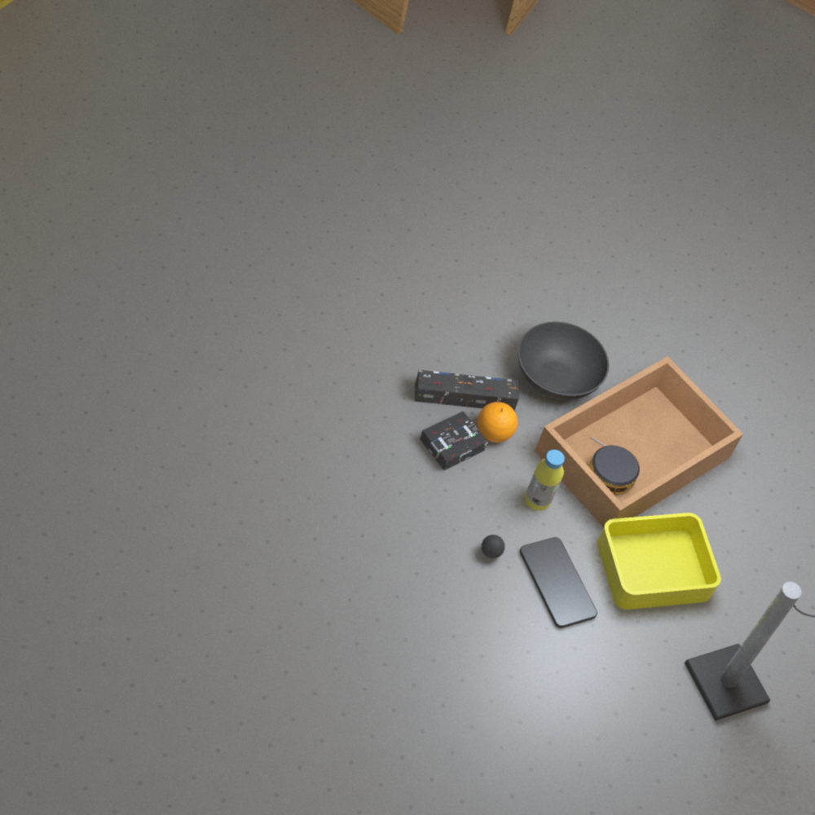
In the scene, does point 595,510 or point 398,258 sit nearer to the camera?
point 595,510

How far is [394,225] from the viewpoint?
3110 millimetres

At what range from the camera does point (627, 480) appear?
279.7cm

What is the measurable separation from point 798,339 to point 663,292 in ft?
0.889

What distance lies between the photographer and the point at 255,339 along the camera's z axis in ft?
9.492

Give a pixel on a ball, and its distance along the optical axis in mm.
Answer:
(493, 546), 2674 mm

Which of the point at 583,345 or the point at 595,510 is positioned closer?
the point at 595,510

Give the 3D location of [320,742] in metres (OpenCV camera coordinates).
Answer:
(-0.132, 0.509, 2.460)

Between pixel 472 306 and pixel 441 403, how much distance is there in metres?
0.242

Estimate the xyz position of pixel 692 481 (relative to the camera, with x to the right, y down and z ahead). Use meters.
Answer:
(0.503, 0.130, 2.865)

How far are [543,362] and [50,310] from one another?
0.887 m

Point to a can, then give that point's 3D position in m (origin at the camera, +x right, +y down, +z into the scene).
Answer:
(615, 468), at (0.360, 0.105, 2.808)

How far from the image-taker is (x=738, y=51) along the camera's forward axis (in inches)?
141.08

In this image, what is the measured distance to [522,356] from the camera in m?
2.931

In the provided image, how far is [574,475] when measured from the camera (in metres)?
2.780

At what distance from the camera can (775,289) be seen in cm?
317.4

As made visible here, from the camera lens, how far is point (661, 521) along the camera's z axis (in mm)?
2755

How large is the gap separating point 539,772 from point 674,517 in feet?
1.706

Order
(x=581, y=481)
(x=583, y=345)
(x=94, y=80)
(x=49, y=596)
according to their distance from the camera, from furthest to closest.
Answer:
(x=94, y=80)
(x=583, y=345)
(x=581, y=481)
(x=49, y=596)
